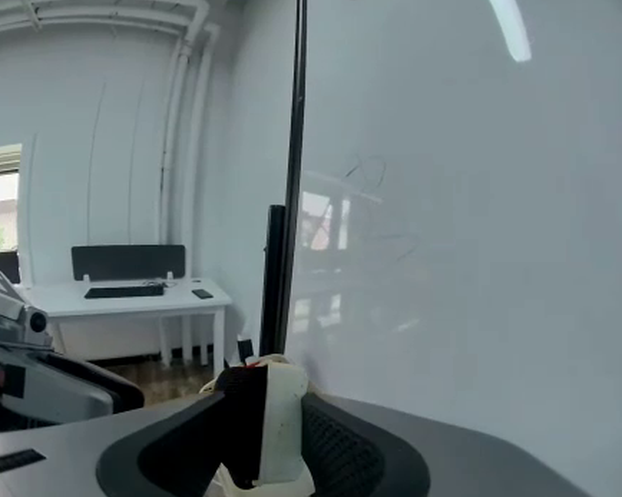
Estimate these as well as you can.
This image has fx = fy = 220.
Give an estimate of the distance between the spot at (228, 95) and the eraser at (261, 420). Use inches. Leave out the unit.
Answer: 82.5
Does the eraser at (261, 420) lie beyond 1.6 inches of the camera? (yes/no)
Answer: Yes
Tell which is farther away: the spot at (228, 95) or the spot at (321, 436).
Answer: spot at (228, 95)
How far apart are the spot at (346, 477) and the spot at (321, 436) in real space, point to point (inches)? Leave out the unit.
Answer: 0.8
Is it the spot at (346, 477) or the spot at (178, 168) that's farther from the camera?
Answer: spot at (178, 168)
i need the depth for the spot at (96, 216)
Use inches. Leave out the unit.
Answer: 41.6
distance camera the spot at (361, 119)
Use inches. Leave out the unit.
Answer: 6.1
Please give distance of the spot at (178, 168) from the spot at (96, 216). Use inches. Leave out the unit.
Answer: 27.0
